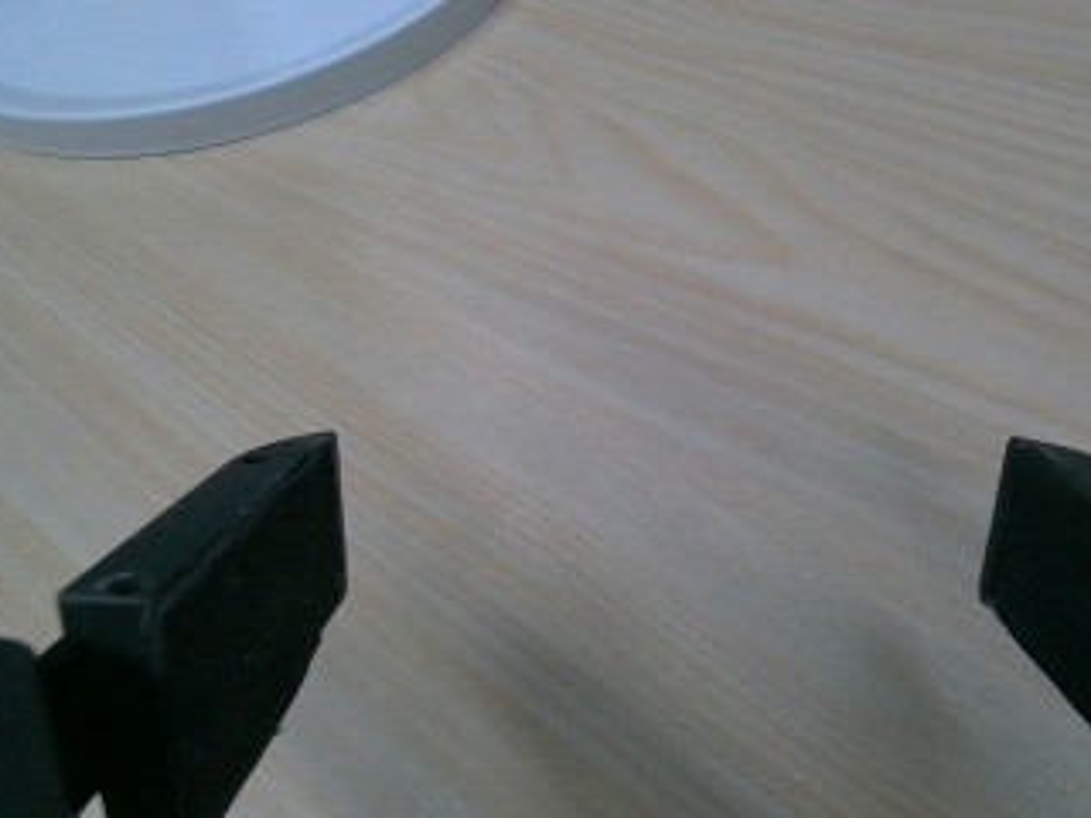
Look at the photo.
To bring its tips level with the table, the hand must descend 22 mm.
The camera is 121 mm above the table.
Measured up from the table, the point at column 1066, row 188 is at 0 mm.
